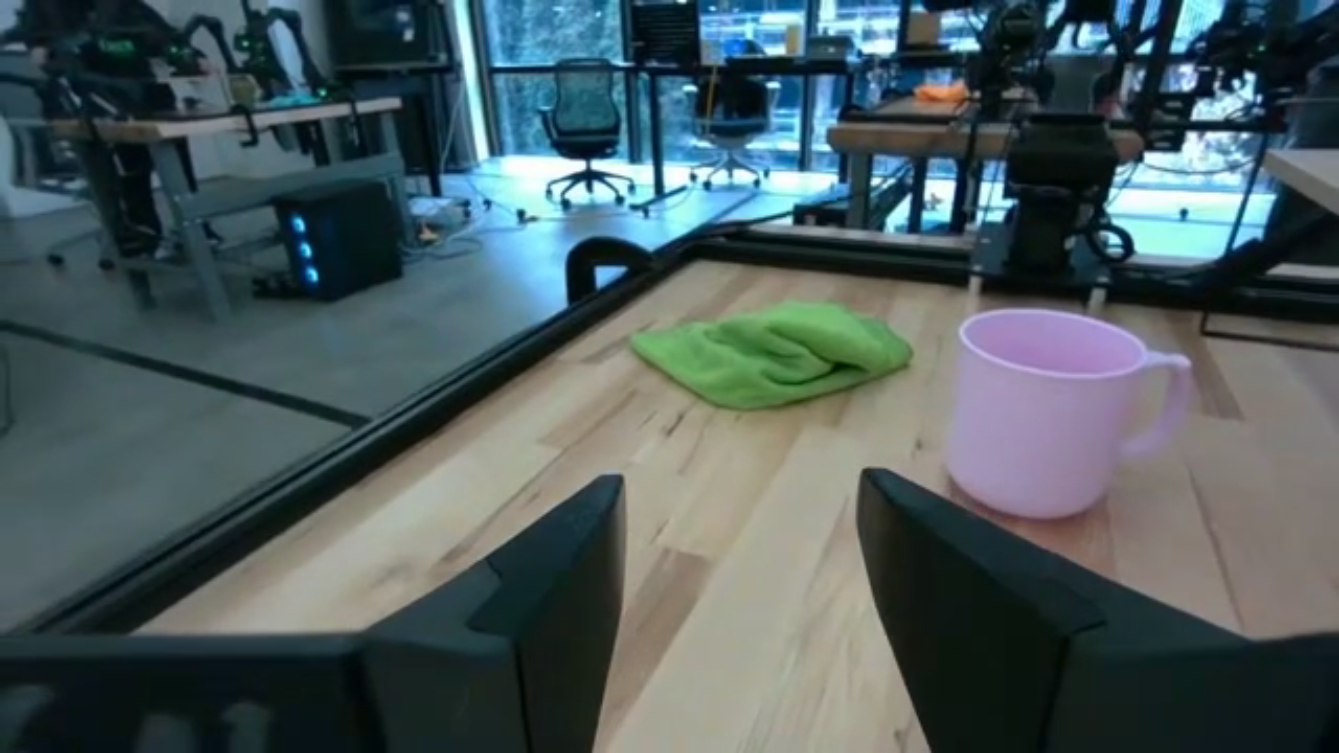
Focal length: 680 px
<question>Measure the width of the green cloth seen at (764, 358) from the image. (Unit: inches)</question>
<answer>2.6</answer>
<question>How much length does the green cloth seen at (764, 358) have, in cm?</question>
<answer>17.0</answer>
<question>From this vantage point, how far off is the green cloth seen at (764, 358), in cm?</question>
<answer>47.5</answer>
